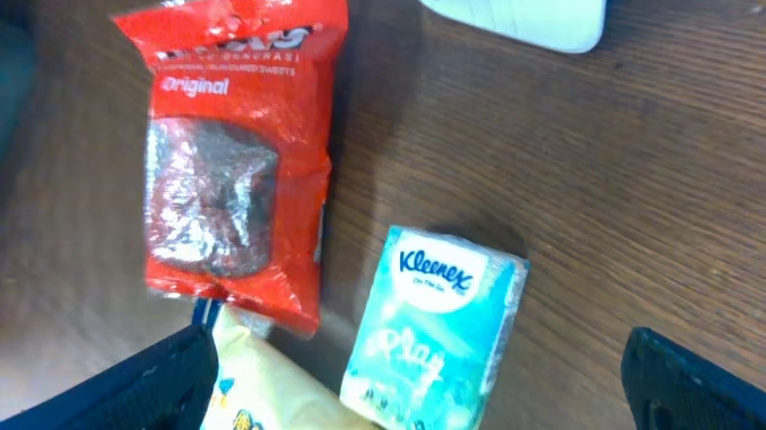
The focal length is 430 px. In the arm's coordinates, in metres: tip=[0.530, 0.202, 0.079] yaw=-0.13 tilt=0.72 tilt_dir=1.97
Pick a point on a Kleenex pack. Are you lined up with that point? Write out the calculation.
Kleenex pack: pixel (434, 332)
Where the gripper would land, going straight down: (485, 321)
Gap right in the picture ≈ -0.018 m
Gap up in the picture ≈ -0.004 m
Picture right, in the arm's axes = (cos(yaw), sin(yaw)) = (cos(-0.13), sin(-0.13)) = (0.992, -0.130)
Picture up, in the arm's axes = (-sin(yaw), cos(yaw)) = (0.130, 0.992)
Move = gap right × picture right + gap up × picture up = -0.018 × (0.992, -0.130) + (-0.004) × (0.130, 0.992) = (-0.018, -0.002) m
Goal = tip + move = (0.530, 0.202) + (-0.018, -0.002) = (0.512, 0.200) m
Distance to move = √((-0.018)² + (-0.002)²) = 0.018 m
Lined up (within 0.02 m)? 0.018 < 0.02, so yes
